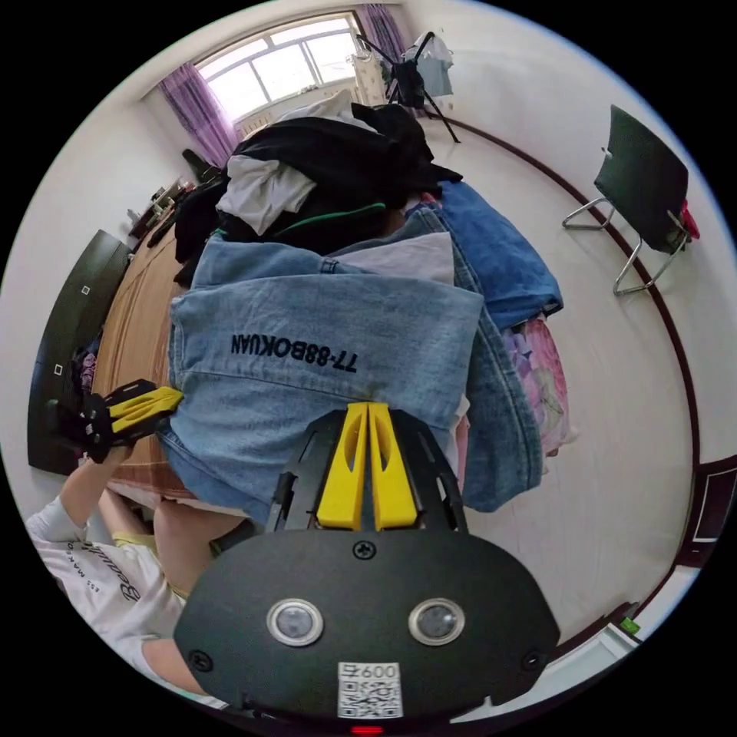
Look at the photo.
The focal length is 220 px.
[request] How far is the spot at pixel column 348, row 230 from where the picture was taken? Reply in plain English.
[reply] The range from the camera to the spot at pixel column 348, row 230 is 26.9 cm.
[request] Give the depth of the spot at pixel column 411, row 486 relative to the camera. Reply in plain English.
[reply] From where the picture was taken, the spot at pixel column 411, row 486 is about 6.9 cm away.
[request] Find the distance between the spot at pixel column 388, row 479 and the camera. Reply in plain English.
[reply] The z-distance from the camera to the spot at pixel column 388, row 479 is 7.2 cm.
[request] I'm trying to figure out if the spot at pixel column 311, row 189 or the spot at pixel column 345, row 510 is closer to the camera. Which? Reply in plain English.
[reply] Of the spot at pixel column 311, row 189 and the spot at pixel column 345, row 510, nearest the camera position is the spot at pixel column 345, row 510.
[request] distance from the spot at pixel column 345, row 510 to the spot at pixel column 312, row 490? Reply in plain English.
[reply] Going straight from the spot at pixel column 345, row 510 to the spot at pixel column 312, row 490 covers 1.3 cm.
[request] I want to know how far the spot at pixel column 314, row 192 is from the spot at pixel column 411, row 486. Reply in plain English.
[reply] A straight line from the spot at pixel column 314, row 192 to the spot at pixel column 411, row 486 would be 38.2 cm long.
